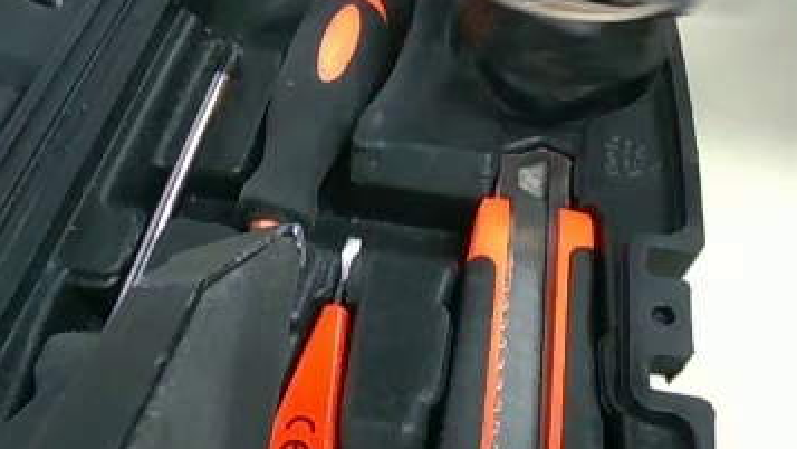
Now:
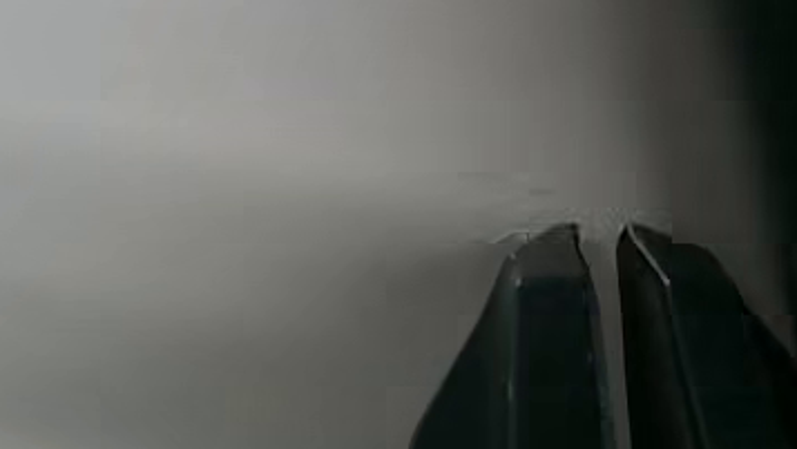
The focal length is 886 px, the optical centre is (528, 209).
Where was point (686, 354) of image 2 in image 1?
on the gripper
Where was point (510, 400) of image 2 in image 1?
on the gripper
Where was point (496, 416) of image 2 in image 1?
on the gripper
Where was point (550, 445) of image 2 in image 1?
on the gripper
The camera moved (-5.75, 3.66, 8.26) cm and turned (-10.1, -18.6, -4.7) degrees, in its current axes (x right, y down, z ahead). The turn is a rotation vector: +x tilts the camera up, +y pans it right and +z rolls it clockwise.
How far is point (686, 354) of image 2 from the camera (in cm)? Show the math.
Match in image 1: it moves with the camera, so can't triangulate
Depth ≈ 7.0 cm
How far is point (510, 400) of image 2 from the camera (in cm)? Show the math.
Match in image 1: it moves with the camera, so can't triangulate
Depth ≈ 6.6 cm
